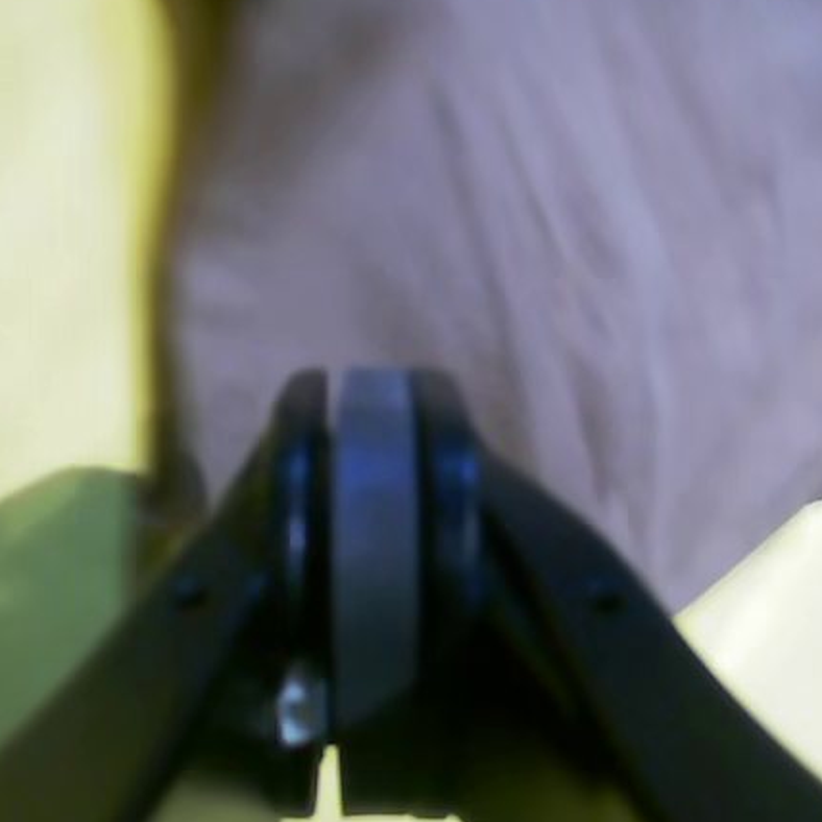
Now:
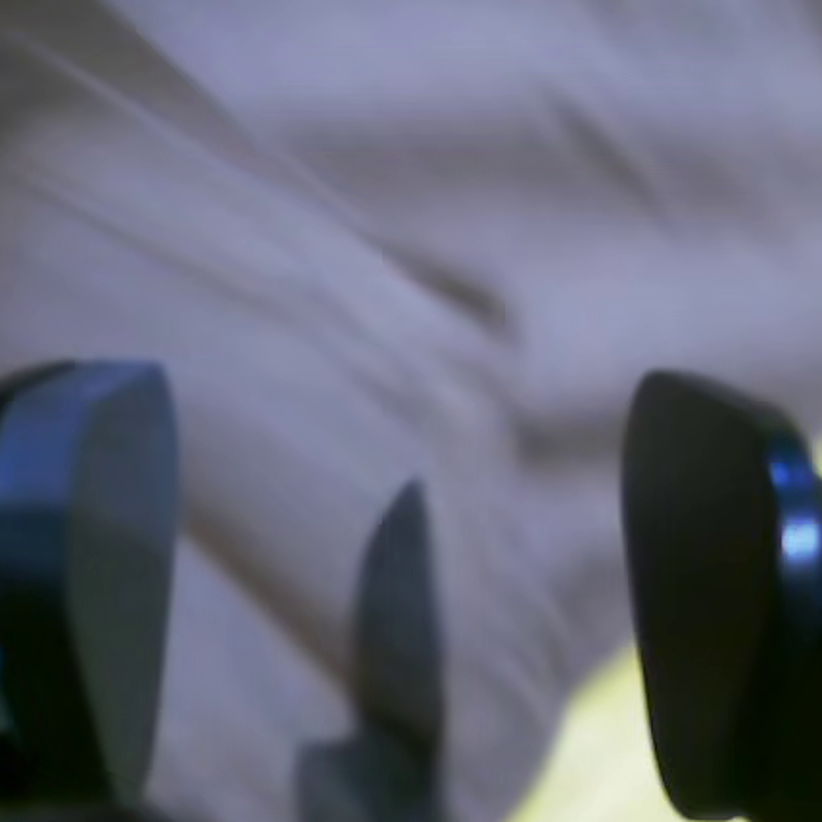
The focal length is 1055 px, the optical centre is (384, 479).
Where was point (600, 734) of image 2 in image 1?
hidden
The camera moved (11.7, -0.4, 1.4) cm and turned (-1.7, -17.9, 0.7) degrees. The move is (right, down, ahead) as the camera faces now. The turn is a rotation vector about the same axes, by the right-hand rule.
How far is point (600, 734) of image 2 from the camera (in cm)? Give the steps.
In image 1: hidden, so can't triangulate
Depth by eye ≈ 23.7 cm
